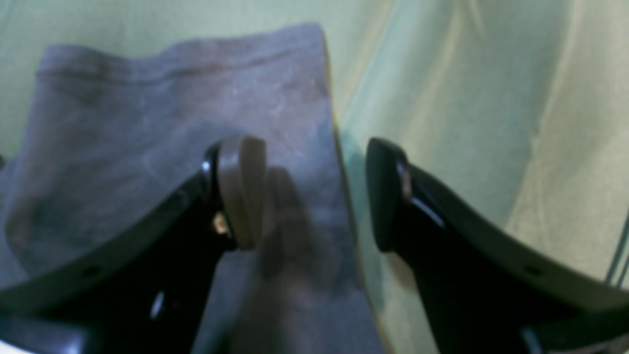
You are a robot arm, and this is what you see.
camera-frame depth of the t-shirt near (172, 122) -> Maybe 13.8 centimetres.
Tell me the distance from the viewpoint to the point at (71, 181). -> It's 13.2 centimetres away.
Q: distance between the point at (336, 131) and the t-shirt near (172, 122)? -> I get 8.4 centimetres.
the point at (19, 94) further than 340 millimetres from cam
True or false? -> False.
